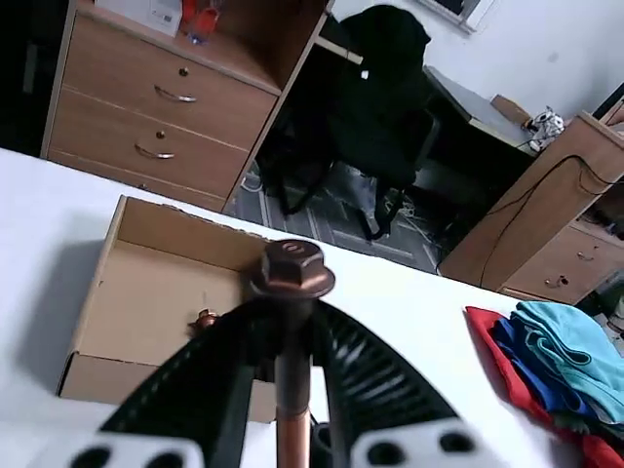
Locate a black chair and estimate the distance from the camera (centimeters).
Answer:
(376,107), 197.9 centimeters

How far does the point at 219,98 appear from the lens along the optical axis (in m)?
1.153

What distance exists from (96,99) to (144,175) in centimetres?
24.3

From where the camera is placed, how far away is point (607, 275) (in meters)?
2.074

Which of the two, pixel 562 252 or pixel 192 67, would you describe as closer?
pixel 192 67

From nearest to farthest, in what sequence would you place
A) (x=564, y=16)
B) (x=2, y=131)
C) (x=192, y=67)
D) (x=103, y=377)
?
(x=103, y=377) < (x=192, y=67) < (x=2, y=131) < (x=564, y=16)

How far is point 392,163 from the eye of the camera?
6.222 ft

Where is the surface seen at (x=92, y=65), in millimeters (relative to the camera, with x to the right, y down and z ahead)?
(-516, -394, 1037)

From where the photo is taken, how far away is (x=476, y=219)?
2437 millimetres

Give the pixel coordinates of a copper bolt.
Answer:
(291, 279)

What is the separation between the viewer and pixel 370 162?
1.833m

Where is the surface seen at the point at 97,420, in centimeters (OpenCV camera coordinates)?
(-13.6, 11.8, 28.0)

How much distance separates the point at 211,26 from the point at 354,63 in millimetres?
818

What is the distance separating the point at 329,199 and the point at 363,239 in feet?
0.953

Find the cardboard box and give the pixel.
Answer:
[146,293]

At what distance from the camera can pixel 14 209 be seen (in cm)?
36.7

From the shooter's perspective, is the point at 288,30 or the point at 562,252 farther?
the point at 562,252

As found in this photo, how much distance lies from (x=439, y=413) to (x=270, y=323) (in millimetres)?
52

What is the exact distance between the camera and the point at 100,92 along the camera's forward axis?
1.084 meters

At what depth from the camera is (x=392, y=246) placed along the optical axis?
87.80 inches
